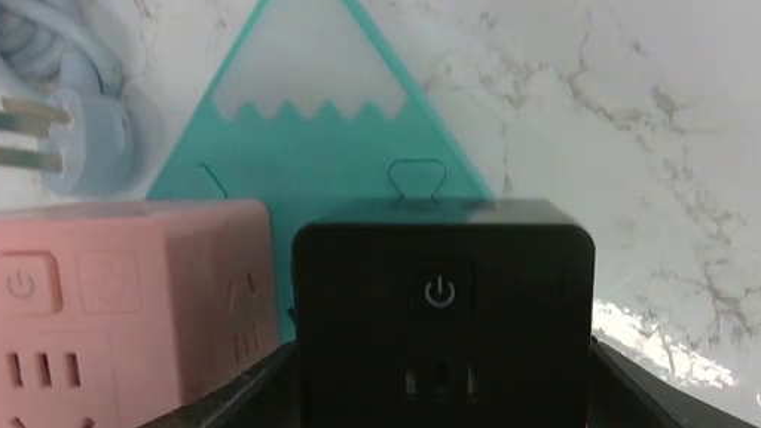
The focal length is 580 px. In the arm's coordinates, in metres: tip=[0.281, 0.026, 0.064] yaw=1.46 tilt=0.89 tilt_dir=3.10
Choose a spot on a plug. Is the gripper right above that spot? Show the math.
Plug: at (39, 133)
Spot straight below the gripper: (444, 355)
Offset right in the picture ≈ -0.137 m
Offset up in the picture ≈ 0.069 m
Picture right, in the arm's axes = (cos(yaw), sin(yaw)) = (cos(1.46), sin(1.46)) = (0.111, 0.994)
Picture up, in the arm's axes = (-sin(yaw), cos(yaw)) = (-0.994, 0.111)
Move = offset right · picture right + offset up · picture up = -0.137 · (0.111, 0.994) + 0.069 · (-0.994, 0.111) = (-0.084, -0.129) m
Target = tip + move = (0.281, 0.026) + (-0.084, -0.129) = (0.197, -0.103) m
Distance to move = √((-0.084)² + (-0.129)²) = 0.154 m
Lined up (within 0.02 m)? 0.154 ≥ 0.02, so no
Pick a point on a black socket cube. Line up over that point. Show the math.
Black socket cube: at (443, 363)
Spot straight below the gripper: (444, 355)
Offset right in the picture ≈ 0.002 m
Offset up in the picture ≈ 0.001 m
Picture right, in the arm's axes = (cos(yaw), sin(yaw)) = (cos(1.46), sin(1.46)) = (0.111, 0.994)
Picture up, in the arm's axes = (-sin(yaw), cos(yaw)) = (-0.994, 0.111)
Move = offset right · picture right + offset up · picture up = 0.002 · (0.111, 0.994) + 0.001 · (-0.994, 0.111) = (-0.001, 0.002) m
Target = tip + move = (0.281, 0.026) + (-0.001, 0.002) = (0.280, 0.028) m
Distance to move = √((-0.001)² + 0.002²) = 0.002 m
Lined up before moving (within 0.02 m)? 0.002 < 0.02, so yes
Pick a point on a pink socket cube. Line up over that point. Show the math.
Pink socket cube: at (113, 318)
Spot straight below the gripper: (444, 355)
Offset right in the picture ≈ -0.068 m
Offset up in the picture ≈ 0.011 m
Picture right, in the arm's axes = (cos(yaw), sin(yaw)) = (cos(1.46), sin(1.46)) = (0.111, 0.994)
Picture up, in the arm's axes = (-sin(yaw), cos(yaw)) = (-0.994, 0.111)
Move = offset right · picture right + offset up · picture up = -0.068 · (0.111, 0.994) + 0.011 · (-0.994, 0.111) = (-0.018, -0.066) m
Target = tip + move = (0.281, 0.026) + (-0.018, -0.066) = (0.263, -0.040) m
Distance to move = √((-0.018)² + (-0.066)²) = 0.068 m
Lined up before moving (within 0.02 m)? 0.068 ≥ 0.02, so no
